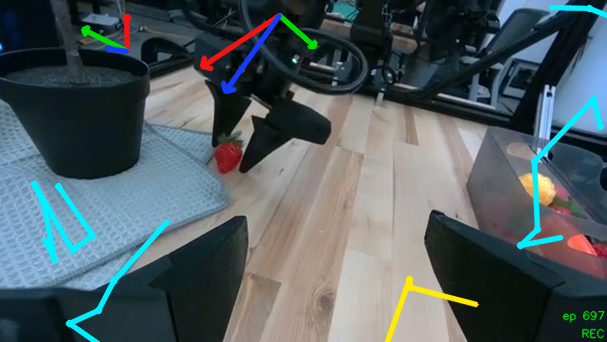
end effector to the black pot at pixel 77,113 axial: 6.5 inches
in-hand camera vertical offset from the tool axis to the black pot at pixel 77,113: 0.6 inches up
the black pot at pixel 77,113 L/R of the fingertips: left
